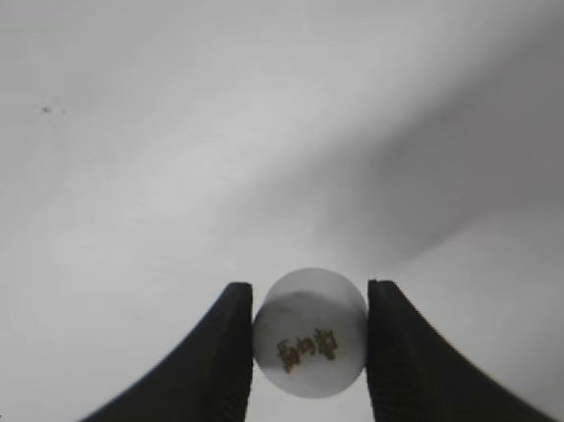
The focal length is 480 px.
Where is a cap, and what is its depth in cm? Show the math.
Pixel: (311, 333)
Edge pixels: (310, 268), (310, 397)
Apparent size = 397 - 268 = 129 px
True size ≈ 3.1 cm
Depth = focal length * true size / apparent size = 480 * 3.1 / 129 = 11.5 cm
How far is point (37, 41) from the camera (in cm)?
15.8
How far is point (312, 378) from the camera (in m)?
0.117
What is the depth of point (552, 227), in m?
0.151
